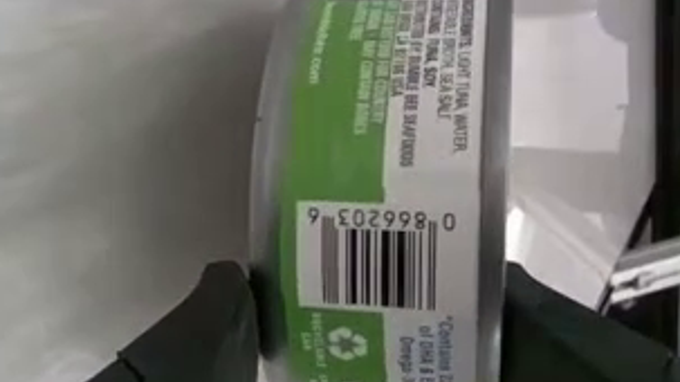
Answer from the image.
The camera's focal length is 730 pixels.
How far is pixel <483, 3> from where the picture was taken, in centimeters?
9.7cm
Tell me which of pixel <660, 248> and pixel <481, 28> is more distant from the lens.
pixel <660, 248>
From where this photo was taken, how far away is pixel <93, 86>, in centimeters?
10.9cm
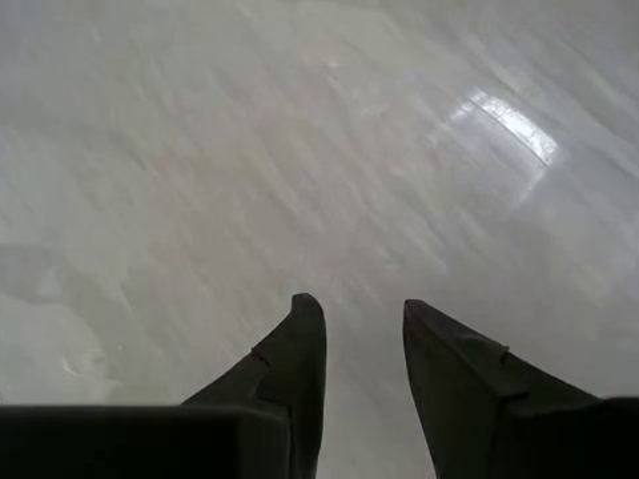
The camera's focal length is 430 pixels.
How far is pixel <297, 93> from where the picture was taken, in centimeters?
16.2cm
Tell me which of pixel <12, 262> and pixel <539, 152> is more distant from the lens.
pixel <12, 262>
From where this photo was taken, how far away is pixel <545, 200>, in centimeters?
13.0cm
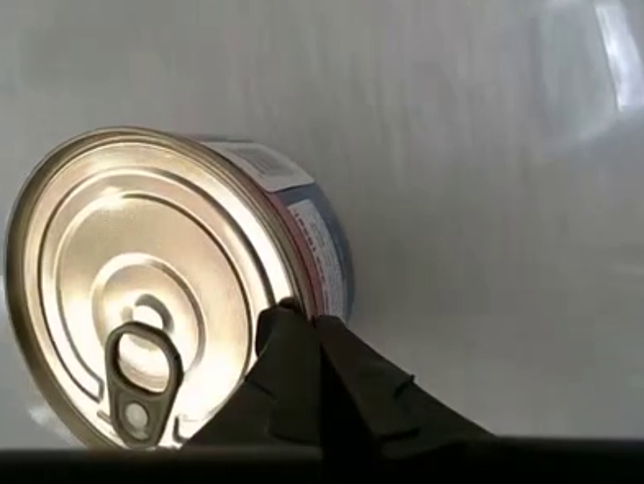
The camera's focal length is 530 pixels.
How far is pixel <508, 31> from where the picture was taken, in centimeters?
15.4cm
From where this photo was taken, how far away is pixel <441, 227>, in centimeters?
16.3cm
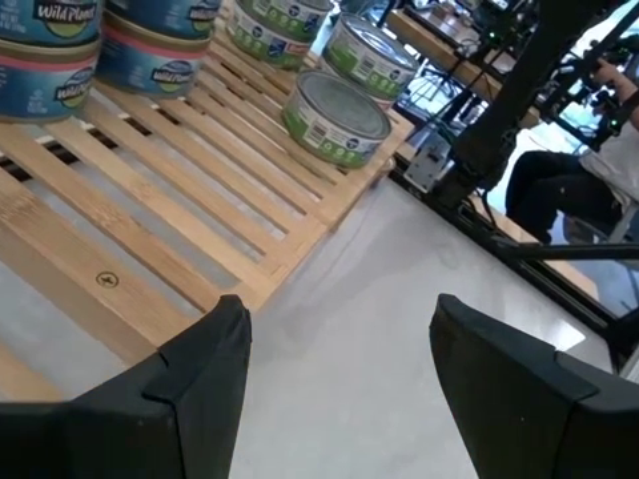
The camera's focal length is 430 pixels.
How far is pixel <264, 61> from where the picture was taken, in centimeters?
39.5cm
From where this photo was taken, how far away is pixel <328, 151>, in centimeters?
32.1cm
